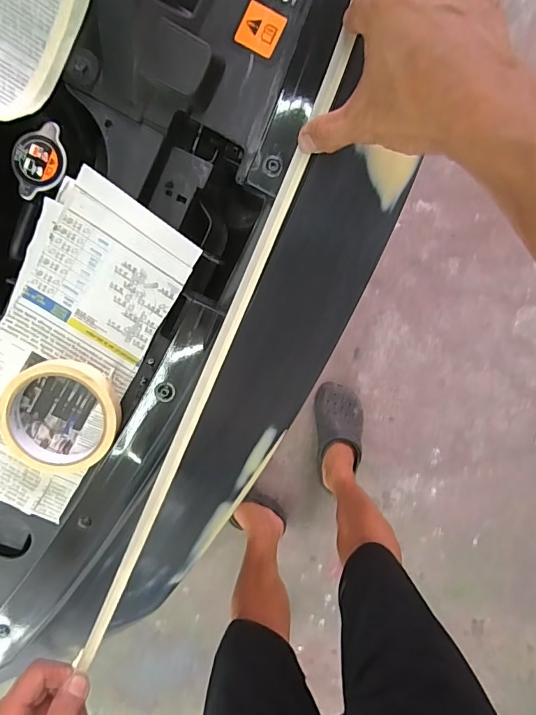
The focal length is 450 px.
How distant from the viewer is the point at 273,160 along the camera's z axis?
356 mm

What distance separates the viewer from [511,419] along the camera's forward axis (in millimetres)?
1097

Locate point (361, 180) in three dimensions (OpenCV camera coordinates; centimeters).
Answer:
(8.1, -15.3, 38.6)

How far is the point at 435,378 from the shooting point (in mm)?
1092

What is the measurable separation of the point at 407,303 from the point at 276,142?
31.23 inches

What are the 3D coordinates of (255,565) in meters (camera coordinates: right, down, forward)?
(-0.024, 0.418, 0.895)

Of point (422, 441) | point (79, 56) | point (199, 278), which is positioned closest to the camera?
point (79, 56)

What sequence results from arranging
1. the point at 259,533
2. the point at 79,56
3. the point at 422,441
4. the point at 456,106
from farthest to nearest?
the point at 422,441, the point at 259,533, the point at 79,56, the point at 456,106

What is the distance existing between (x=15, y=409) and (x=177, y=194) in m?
0.227

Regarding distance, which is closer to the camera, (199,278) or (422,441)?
(199,278)

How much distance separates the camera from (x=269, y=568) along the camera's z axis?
2.961 ft

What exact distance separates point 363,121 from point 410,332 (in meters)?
0.849

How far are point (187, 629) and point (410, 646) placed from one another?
900 mm

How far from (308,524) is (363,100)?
1.058 m

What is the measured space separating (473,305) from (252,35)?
2.896 ft

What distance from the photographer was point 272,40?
1.164ft

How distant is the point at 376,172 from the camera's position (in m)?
0.395

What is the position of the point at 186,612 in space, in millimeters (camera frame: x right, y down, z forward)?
(-218, 682, 1196)

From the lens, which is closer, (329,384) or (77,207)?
(77,207)

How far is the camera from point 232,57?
356 millimetres

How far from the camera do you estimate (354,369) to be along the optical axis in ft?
3.585

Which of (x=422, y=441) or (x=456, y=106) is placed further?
(x=422, y=441)

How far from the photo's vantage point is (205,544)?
470 millimetres
